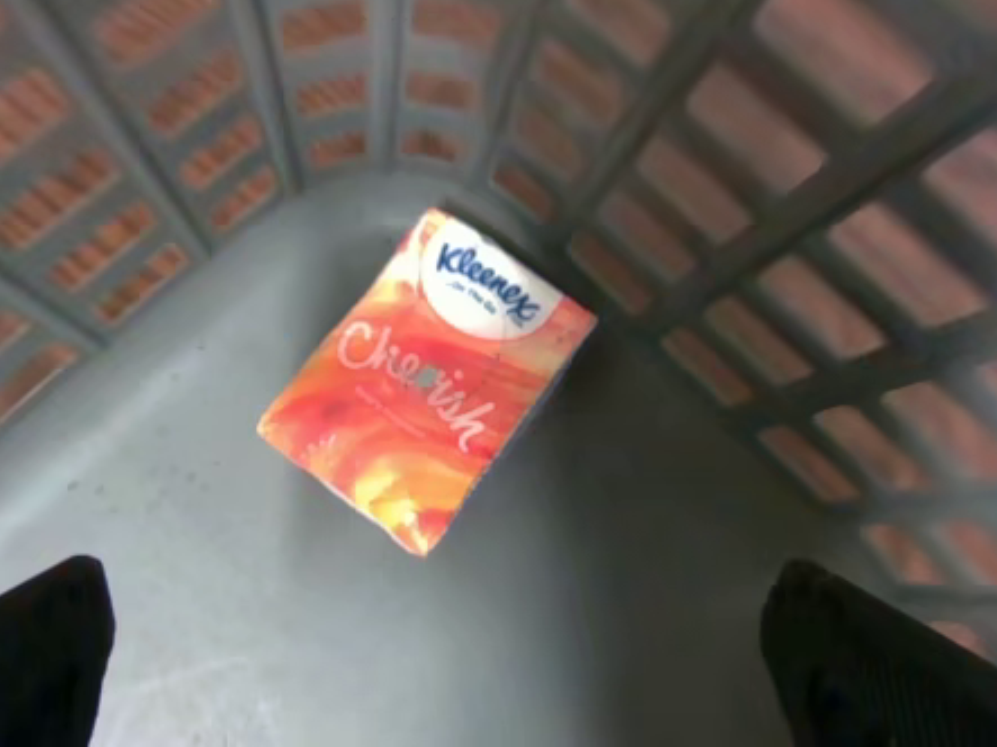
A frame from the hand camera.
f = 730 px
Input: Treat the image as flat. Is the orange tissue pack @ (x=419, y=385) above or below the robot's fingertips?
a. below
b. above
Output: b.
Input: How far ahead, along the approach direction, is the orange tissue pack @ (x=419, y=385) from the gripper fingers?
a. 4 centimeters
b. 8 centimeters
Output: b.
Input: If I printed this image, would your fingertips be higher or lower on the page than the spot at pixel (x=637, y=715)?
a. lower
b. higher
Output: b.
